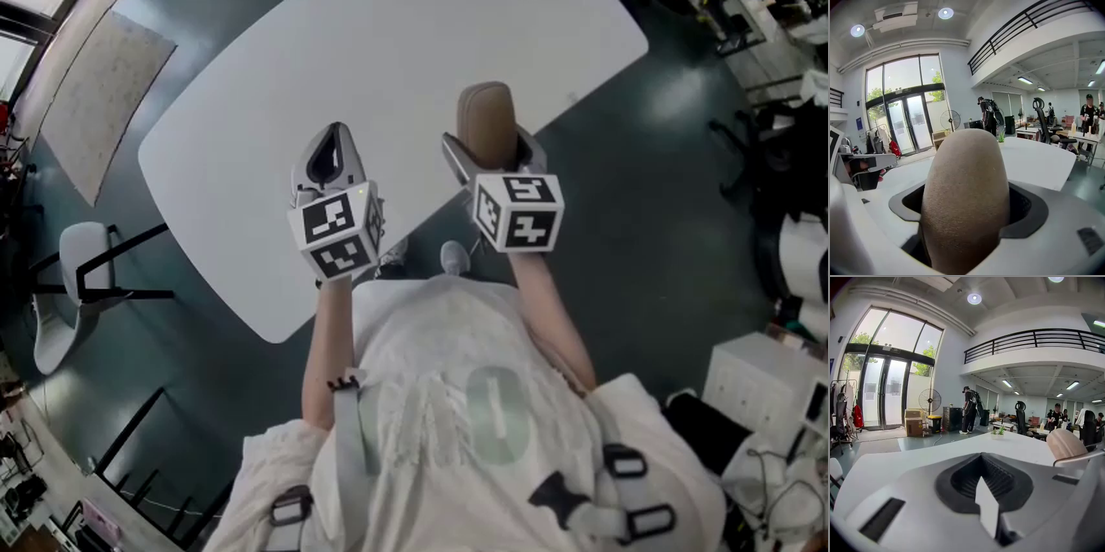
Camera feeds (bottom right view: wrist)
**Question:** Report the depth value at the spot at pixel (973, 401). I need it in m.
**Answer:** 2.61 m

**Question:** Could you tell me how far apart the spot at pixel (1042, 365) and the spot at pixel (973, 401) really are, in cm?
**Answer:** 269 cm

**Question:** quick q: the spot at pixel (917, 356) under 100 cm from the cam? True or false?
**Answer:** false

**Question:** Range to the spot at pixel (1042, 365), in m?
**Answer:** 1.75 m

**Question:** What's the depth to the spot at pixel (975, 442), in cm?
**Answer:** 54 cm

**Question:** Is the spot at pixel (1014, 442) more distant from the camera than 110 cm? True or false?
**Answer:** false

